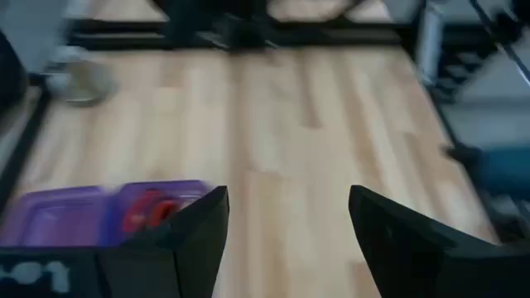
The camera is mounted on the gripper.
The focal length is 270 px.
Q: Give the two-axis move, ignoring depth, that centers the gripper on the lid @ (55, 218). No need to be exact.
A: left 12 inches, down 7 inches
Q: I need the approach-axis distance from the fingertips to the lid @ (55, 218). No need to be exact.
A: 9 inches
